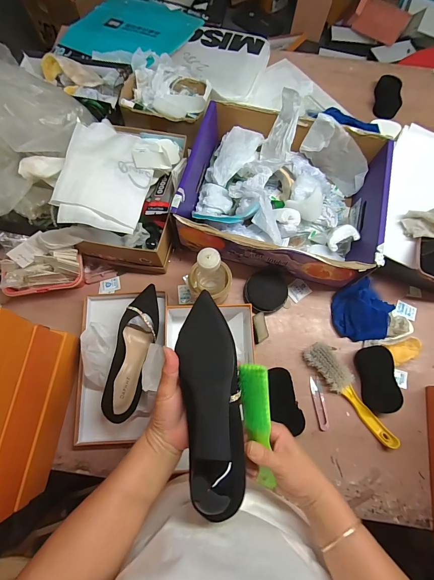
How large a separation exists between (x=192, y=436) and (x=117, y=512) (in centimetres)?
10.9

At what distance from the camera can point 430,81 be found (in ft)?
2.912

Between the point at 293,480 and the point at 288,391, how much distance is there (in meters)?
0.235

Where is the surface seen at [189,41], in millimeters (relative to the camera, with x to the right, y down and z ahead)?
(-82, -727, 863)

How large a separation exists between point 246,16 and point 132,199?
212.7 cm

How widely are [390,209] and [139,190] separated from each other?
556 millimetres

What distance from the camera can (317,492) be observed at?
0.355 m

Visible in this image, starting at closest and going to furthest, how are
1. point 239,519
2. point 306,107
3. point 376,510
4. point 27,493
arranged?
point 239,519
point 27,493
point 376,510
point 306,107

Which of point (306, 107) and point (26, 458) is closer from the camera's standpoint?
point (26, 458)

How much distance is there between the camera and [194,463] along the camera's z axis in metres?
0.327

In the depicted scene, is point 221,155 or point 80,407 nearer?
point 80,407

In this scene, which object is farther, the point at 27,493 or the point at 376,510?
the point at 376,510

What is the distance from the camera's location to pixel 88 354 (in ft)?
1.803

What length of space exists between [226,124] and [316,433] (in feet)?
2.310

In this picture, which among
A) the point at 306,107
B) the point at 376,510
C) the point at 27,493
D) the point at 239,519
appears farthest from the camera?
the point at 306,107

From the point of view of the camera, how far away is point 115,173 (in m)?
0.571

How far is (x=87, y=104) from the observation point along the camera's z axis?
27.03 inches

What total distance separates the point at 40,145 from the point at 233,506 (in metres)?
0.645

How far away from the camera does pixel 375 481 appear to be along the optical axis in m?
0.560

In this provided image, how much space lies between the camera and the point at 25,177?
1.860 feet

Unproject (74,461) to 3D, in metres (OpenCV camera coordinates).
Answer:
(-0.270, 0.325, 0.558)

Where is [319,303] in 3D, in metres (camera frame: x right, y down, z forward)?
(0.234, 0.031, 0.669)

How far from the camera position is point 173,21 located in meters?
0.893
